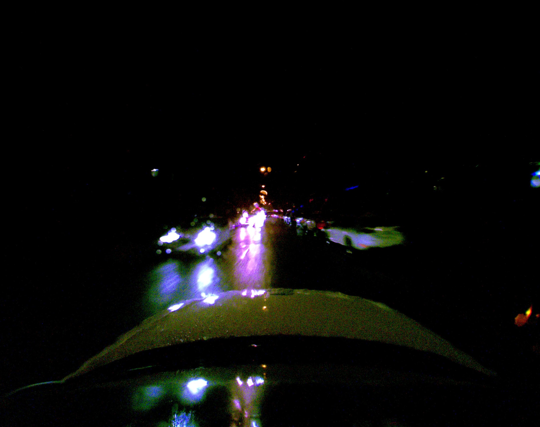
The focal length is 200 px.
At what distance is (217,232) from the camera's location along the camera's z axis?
822 cm

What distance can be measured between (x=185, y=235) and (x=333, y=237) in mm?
6255

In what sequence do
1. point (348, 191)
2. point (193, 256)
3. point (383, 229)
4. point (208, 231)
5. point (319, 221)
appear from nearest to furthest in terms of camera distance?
point (383, 229) → point (193, 256) → point (208, 231) → point (319, 221) → point (348, 191)

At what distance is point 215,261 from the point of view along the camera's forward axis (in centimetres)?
646

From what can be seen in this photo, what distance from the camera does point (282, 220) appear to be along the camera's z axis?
39.6m

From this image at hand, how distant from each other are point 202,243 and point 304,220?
12237mm

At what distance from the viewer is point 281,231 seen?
1675 cm

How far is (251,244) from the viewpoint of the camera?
32.9 feet

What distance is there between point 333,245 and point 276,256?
11.4ft

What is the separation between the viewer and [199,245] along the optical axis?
25.0ft

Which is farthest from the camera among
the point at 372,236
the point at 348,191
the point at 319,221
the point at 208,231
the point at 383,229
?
the point at 348,191

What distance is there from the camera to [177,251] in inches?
293

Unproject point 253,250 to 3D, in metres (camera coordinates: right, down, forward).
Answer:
(-0.82, 1.53, 8.26)

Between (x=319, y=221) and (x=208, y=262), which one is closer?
(x=208, y=262)

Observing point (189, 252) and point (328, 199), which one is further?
point (328, 199)

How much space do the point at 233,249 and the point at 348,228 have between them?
4.69 metres

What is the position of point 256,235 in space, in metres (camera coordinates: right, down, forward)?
(-1.16, 1.57, 13.93)

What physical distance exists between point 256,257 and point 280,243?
10.8ft

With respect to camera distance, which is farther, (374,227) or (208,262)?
(208,262)

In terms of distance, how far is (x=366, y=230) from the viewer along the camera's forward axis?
21.6 ft

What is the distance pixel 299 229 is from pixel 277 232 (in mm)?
3616

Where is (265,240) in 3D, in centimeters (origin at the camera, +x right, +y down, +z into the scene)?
(-48, 157, 1161)

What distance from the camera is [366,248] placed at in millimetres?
6559
